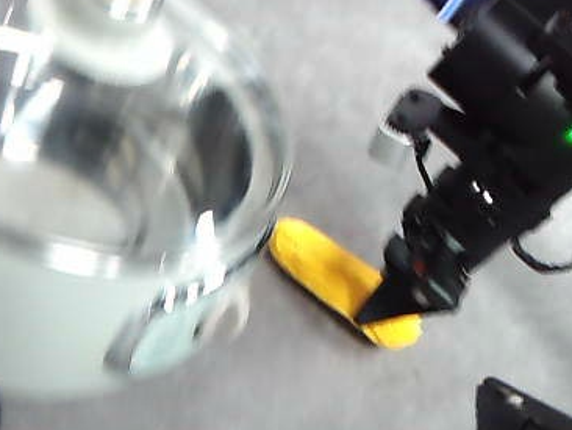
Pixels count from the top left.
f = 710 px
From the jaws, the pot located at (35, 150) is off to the left as seen in the photo.
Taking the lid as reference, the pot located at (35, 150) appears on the left side in the photo.
